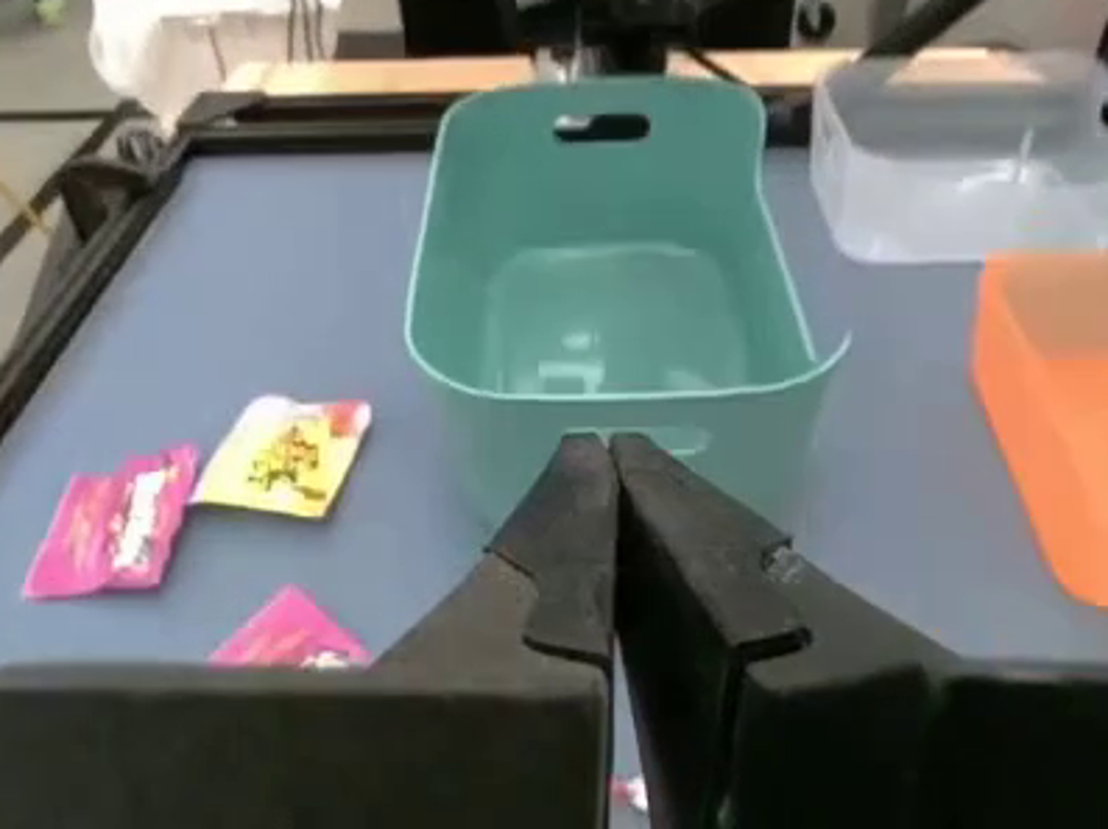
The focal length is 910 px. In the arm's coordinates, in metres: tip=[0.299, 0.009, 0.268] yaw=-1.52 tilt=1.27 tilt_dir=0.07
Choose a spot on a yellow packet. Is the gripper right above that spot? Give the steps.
Yellow packet: at (277, 470)
Going straight down, the gripper lands: below the picture
Offset right in the picture ~ -0.157 m
Offset up in the picture ~ 0.261 m
Picture right, in the arm's axes = (cos(yaw), sin(yaw)) = (cos(-1.52), sin(-1.52)) = (0.051, -0.999)
Picture up, in the arm's axes = (-sin(yaw), cos(yaw)) = (0.999, 0.051)
Move = offset right * picture right + offset up * picture up = -0.157 * (0.051, -0.999) + 0.261 * (0.999, 0.051) = (0.253, 0.170) m
New position = tip + move = (0.299, 0.009) + (0.253, 0.170) = (0.552, 0.179) m
Length of the move = sqrt(0.253**2 + 0.170**2) = 0.305 m
Lined up (within 0.02 m)? 0.305 >= 0.02, so no
